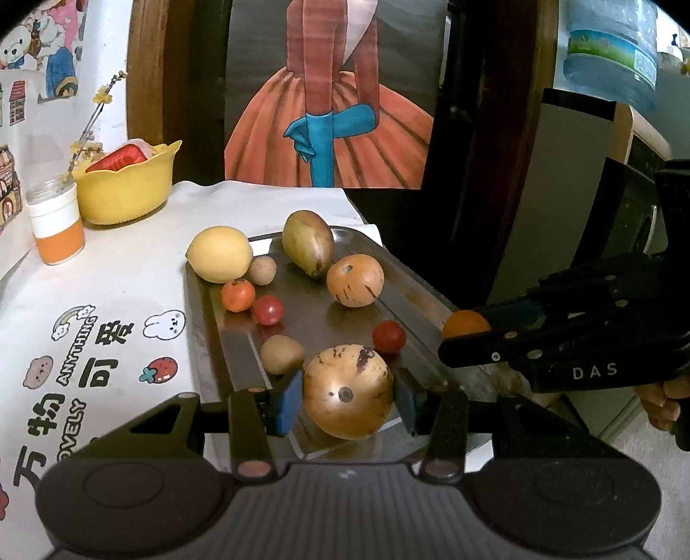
Seen from the camera, does reaching the speckled tan fruit located at (x=355, y=280) from its left put the hand between the tiny tangerine located at (x=237, y=295) and the speckled tan fruit located at (x=355, y=280)?

yes

Cropping away the half of the image without the yellow lemon, which half would be kept, left or right?

left

If something is placed just right of the speckled tan fruit located at (x=355, y=280) in the picture, is it on the side of the speckled tan fruit located at (x=355, y=280) that faces the yellow lemon?

no

Which is less likely to get stuck when fed through a small hole, the red cherry tomato located at (x=268, y=309) or the speckled tan fruit located at (x=355, y=280)?

the red cherry tomato

